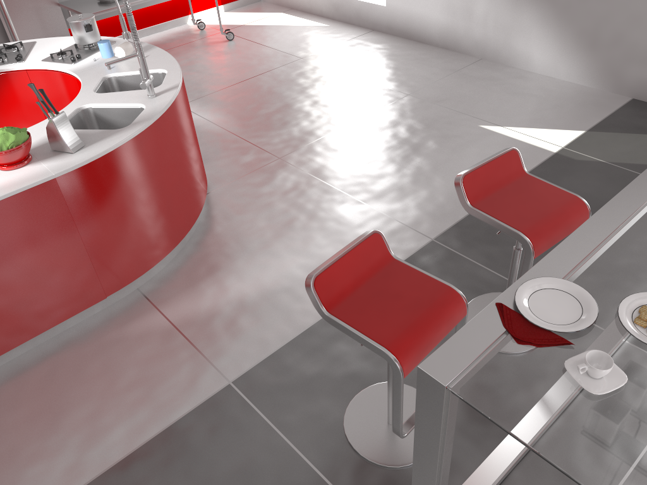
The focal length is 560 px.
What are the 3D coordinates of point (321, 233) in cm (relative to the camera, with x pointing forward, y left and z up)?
(354, 1, 6)

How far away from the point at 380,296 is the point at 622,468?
0.97m

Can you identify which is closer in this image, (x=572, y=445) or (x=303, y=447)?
(x=572, y=445)

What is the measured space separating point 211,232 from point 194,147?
0.56 m

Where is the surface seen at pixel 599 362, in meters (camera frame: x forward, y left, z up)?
(1.36, -0.67, -0.29)

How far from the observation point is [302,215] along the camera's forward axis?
371cm

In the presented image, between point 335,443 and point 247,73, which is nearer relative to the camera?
point 335,443

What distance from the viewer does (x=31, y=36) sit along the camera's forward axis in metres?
5.81

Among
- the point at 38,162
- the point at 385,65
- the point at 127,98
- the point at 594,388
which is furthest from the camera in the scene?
the point at 385,65

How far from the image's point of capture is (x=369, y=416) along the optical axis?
246 cm

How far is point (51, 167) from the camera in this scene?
8.65 feet

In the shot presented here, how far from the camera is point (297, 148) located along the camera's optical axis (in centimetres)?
444

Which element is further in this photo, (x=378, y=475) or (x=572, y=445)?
(x=378, y=475)

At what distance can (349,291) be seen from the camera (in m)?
2.02

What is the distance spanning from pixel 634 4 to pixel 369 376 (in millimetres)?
3737

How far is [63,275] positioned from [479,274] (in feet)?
7.26

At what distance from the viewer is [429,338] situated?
1.88 meters

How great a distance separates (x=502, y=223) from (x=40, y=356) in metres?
2.37

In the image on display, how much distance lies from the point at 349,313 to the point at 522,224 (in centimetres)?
85

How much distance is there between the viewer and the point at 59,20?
5923 mm

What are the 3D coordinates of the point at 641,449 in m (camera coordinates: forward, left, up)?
(1.20, -0.68, -0.44)

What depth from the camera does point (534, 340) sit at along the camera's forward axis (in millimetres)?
1453

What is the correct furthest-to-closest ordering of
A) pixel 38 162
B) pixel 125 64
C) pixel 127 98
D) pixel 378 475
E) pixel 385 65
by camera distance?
pixel 385 65
pixel 125 64
pixel 127 98
pixel 38 162
pixel 378 475
